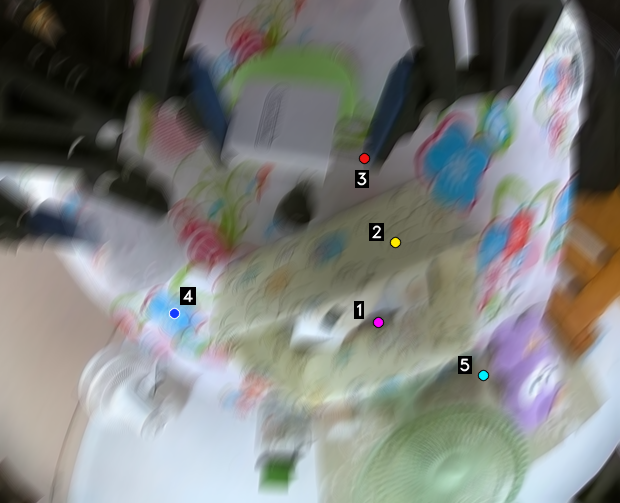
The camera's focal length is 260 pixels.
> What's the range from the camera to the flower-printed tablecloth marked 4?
29.9 cm.
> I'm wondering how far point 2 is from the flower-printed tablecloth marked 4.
28.7 cm.
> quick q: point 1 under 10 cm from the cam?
No.
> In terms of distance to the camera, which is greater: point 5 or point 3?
Point 5.
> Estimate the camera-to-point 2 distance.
15.8 cm.
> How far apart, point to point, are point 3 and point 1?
18.5 cm.
